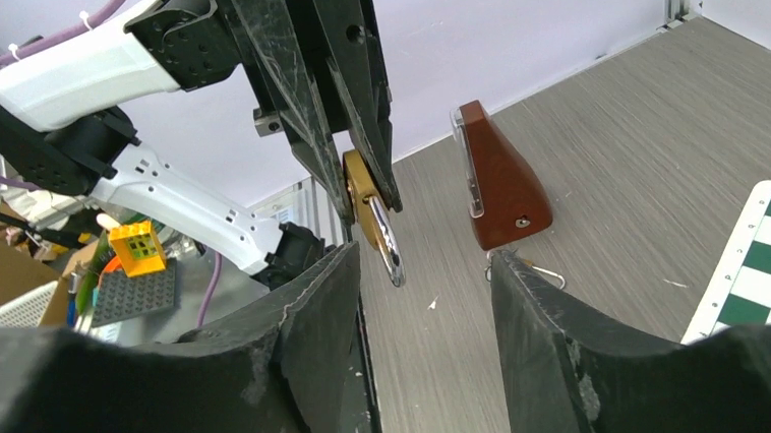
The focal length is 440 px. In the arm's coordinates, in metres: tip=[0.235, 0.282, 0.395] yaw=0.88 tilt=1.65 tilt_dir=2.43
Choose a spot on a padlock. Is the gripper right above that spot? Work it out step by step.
Padlock: at (359, 186)
Where the gripper would land: below the picture
Offset right in the picture ≈ -0.029 m
Offset up in the picture ≈ 0.043 m
Picture right, in the arm's axes = (cos(yaw), sin(yaw)) = (cos(0.88), sin(0.88)) = (0.637, 0.771)
Picture up, in the arm's axes = (-sin(yaw), cos(yaw)) = (-0.771, 0.637)
Move = offset right × picture right + offset up × picture up = -0.029 × (0.637, 0.771) + 0.043 × (-0.771, 0.637) = (-0.052, 0.005) m
Goal = tip + move = (0.235, 0.282) + (-0.052, 0.005) = (0.183, 0.287) m
Length of the move = √((-0.052)² + 0.005²) = 0.052 m
Lined up (within 0.02 m)? 0.052 ≥ 0.02, so no
